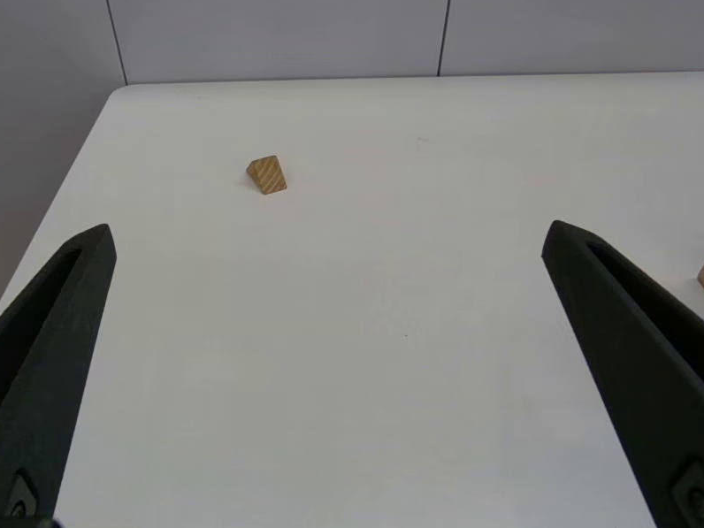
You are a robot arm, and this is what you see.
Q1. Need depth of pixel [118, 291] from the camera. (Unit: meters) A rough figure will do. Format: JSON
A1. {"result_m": 0.44}

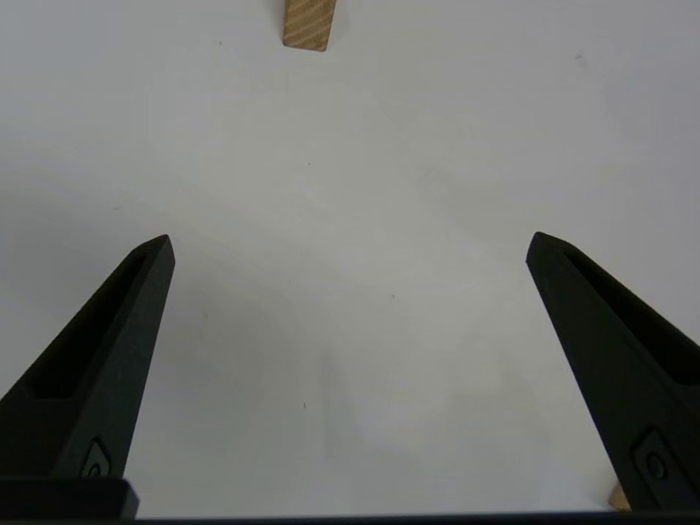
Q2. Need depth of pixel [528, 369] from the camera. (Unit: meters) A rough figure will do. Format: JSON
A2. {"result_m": 0.32}

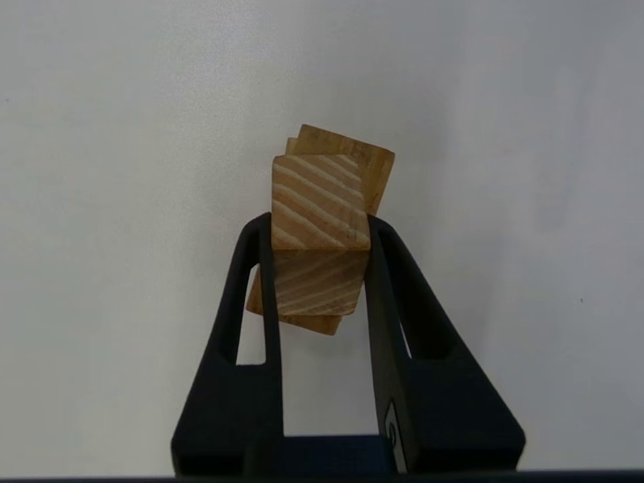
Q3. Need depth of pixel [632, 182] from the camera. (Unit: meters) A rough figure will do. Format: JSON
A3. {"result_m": 0.19}

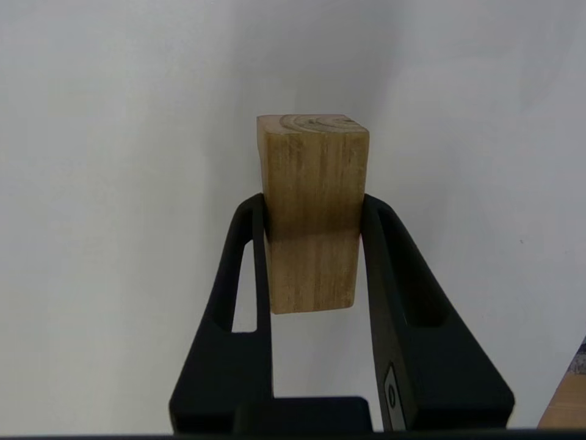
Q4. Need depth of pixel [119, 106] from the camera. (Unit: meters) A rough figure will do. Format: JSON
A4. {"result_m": 0.15}

